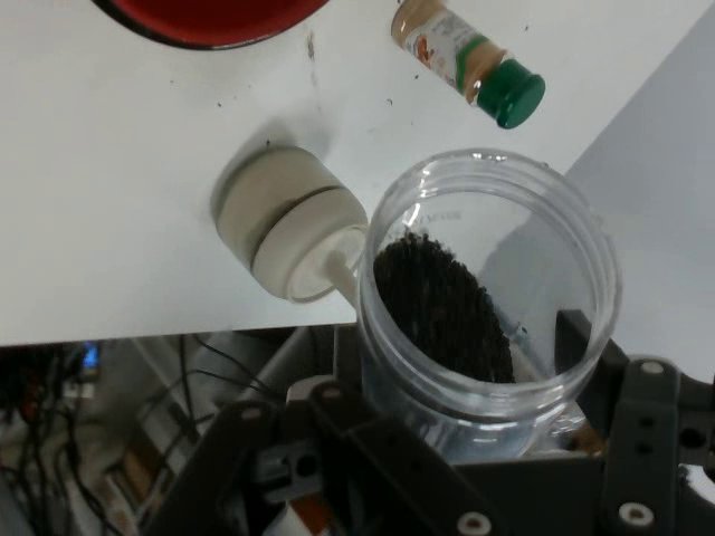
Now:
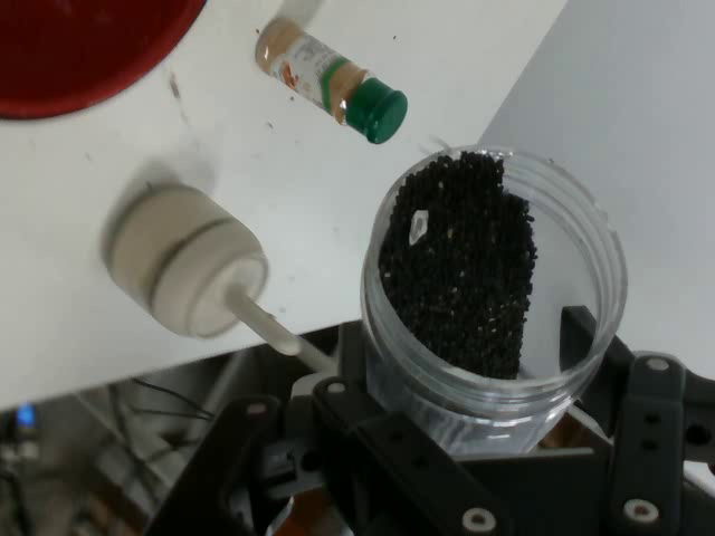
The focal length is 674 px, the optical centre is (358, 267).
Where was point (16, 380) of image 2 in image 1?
[109, 315]
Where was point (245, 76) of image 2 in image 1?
[377, 46]
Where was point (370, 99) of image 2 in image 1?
[507, 81]
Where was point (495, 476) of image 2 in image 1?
on the gripper
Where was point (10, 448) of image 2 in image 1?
[72, 386]
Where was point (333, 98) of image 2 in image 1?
[467, 76]
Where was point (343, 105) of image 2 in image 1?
[478, 84]
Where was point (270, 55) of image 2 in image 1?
[407, 27]
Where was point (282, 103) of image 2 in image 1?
[406, 80]
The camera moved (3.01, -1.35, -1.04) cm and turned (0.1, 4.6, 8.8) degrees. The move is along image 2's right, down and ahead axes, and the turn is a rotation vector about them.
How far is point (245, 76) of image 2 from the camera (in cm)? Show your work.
In image 1: (377, 46)
Lens distortion: small
Without the rotation = (377, 46) rotated by (-0.1, -4.6, -8.8) degrees = (289, 50)
Disparity in x = 289 - 245 = 44 px
Pixels from centre = 289 - 358 = -69 px
Depth = (focal length * move right - pixels from centre * move ahead) / disparity = (674 * 3.01 - (-69) * (-1.04)) / 44 = (2028.74 - 71.76) / 44 = 1956.98 / 44 = 44.5 cm
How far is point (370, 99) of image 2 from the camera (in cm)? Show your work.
In image 1: (507, 81)
Lens distortion: small
Without the rotation = (507, 81) rotated by (-0.1, -4.6, -8.8) degrees = (422, 68)
Disparity in x = 422 - 370 = 52 px
Pixels from centre = 422 - 358 = 64 px
Depth = (focal length * move right - pixels from centre * move ahead) / disparity = (674 * 3.01 - 64 * (-1.04)) / 52 = (2028.74 - (-66.56)) / 52 = 2095.3 / 52 = 40.3 cm
